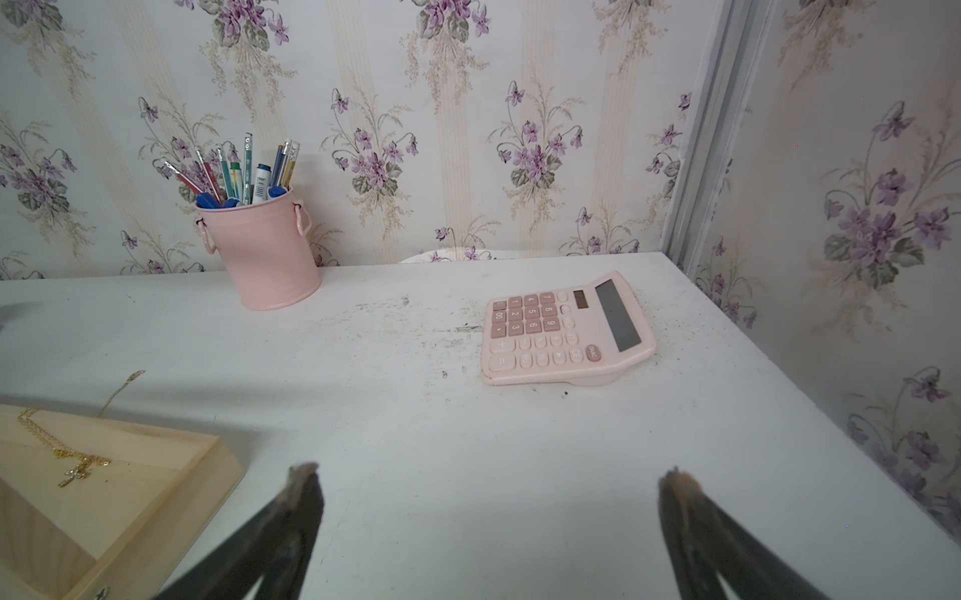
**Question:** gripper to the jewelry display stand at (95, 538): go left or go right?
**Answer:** left

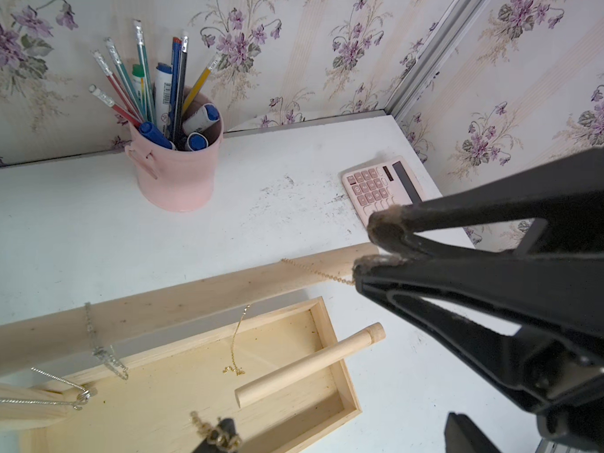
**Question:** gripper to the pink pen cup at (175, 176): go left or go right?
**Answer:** left

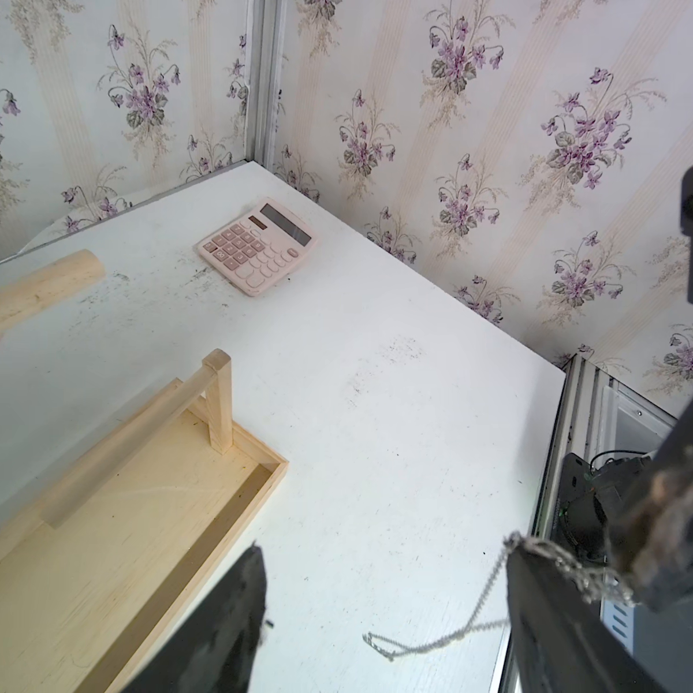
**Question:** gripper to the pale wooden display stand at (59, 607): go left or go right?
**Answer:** left

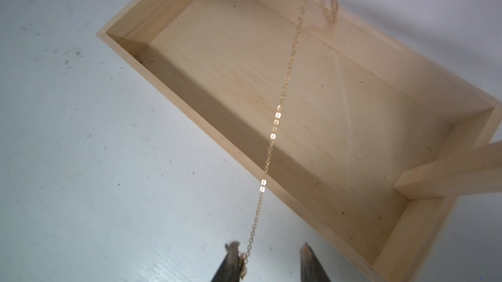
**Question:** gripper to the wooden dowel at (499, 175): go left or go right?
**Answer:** right

